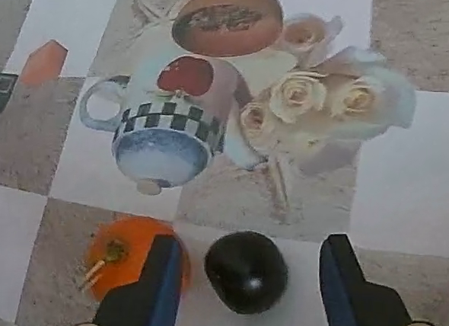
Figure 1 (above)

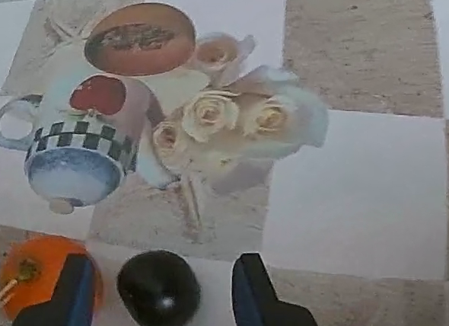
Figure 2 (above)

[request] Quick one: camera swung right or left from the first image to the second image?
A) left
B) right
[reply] B
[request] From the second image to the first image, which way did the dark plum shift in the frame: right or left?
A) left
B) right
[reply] B
